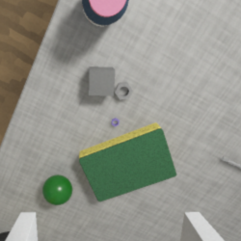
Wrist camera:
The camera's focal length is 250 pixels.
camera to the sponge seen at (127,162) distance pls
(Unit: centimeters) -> 33.4 cm
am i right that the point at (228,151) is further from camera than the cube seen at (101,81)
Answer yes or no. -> yes
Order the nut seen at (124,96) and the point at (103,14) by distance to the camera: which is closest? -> the point at (103,14)
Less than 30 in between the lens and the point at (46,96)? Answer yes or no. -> yes
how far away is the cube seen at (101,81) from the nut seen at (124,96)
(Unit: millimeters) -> 43 mm
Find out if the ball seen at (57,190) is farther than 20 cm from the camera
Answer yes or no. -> yes
